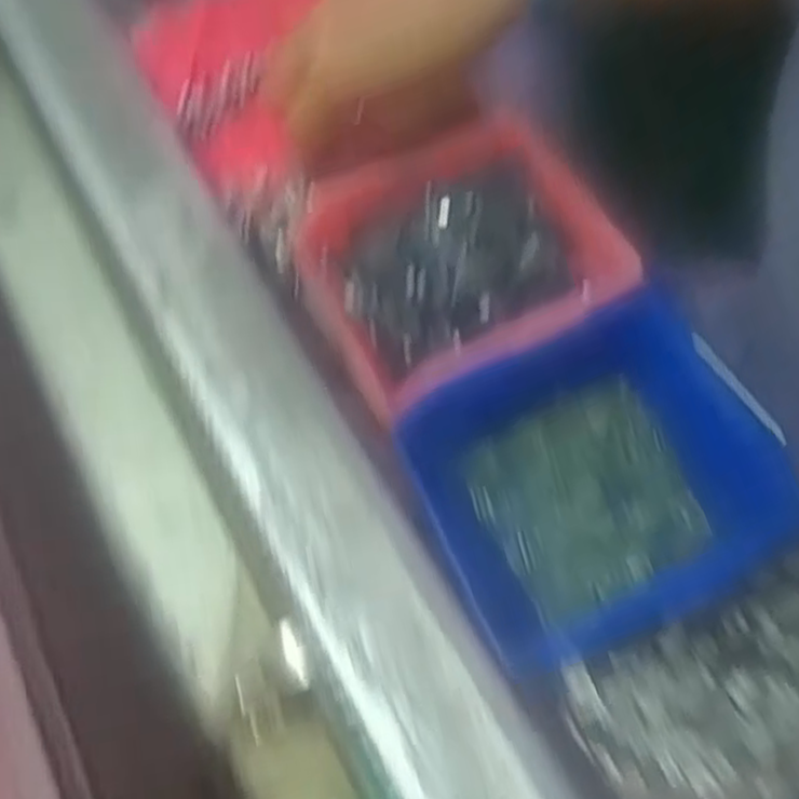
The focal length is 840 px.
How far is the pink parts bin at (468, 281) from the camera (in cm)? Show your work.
Edges: (320, 324), (581, 180)
True size: about 14.9 cm
Apparent size = sqrt((581 - 320)^2 + (324 - 180)^2) = 298 px
Distance = focal length * true size / apparent size = 840 * 14.9 / 298 = 42.0 cm
